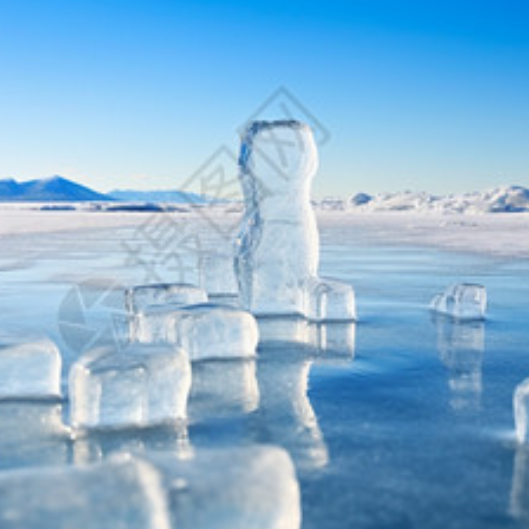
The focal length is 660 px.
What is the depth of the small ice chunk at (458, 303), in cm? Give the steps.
Edge pixels: (429, 304), (487, 304)
Physical size ≈ 37.9 cm
Apparent size = 487 - 429 = 58 px
Depth = focal length × physical size / apparent size = 660 × 37.9 / 58 = 431.3 cm
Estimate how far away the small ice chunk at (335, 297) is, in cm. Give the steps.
Edge pixels: (307, 301), (355, 301)
Physical size ≈ 31.3 cm
Apparent size = 355 - 307 = 48 px
Depth = focal length × physical size / apparent size = 660 × 31.3 / 48 = 430.4 cm
